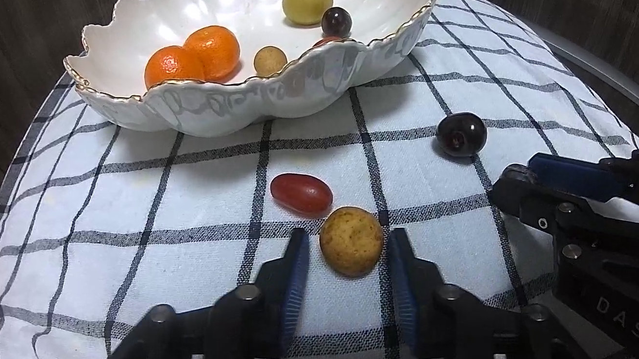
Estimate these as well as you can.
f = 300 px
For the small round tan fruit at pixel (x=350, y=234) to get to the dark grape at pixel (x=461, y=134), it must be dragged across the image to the right.
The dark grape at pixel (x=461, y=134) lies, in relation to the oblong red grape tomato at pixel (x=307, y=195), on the right side of it in the image.
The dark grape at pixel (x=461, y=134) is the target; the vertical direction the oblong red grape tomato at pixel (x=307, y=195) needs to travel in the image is up.
